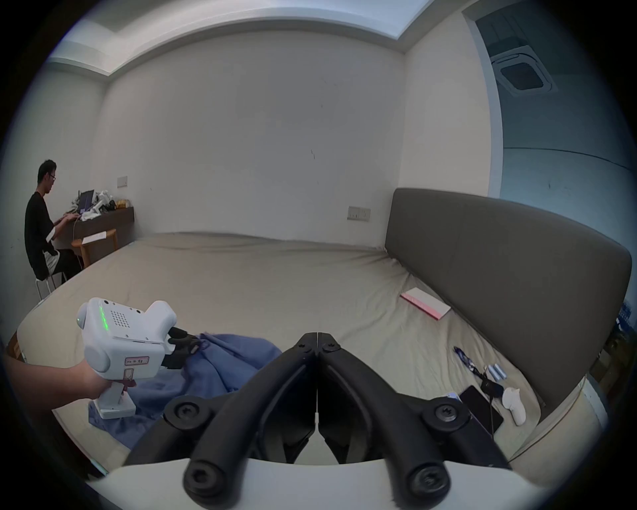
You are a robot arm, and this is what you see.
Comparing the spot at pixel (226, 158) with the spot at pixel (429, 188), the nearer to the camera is the spot at pixel (429, 188).
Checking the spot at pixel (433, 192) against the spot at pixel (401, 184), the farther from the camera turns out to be the spot at pixel (401, 184).
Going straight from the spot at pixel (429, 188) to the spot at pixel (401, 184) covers 34.8 cm.
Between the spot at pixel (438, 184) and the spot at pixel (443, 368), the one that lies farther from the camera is the spot at pixel (438, 184).
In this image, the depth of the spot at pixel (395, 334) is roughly 54.7 cm.
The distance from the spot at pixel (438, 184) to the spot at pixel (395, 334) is 86.4 cm.
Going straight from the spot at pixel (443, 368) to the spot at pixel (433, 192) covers 87.0 cm.
